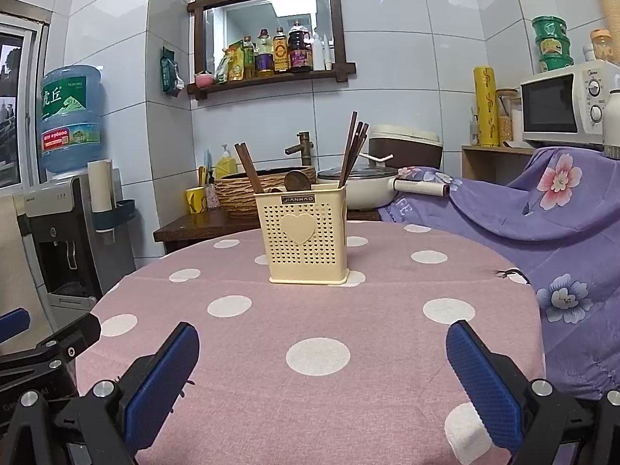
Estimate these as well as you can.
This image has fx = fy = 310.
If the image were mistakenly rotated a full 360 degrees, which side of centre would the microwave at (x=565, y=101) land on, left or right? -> Right
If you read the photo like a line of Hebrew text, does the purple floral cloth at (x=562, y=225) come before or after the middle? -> Before
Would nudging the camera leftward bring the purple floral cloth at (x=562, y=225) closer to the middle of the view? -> No
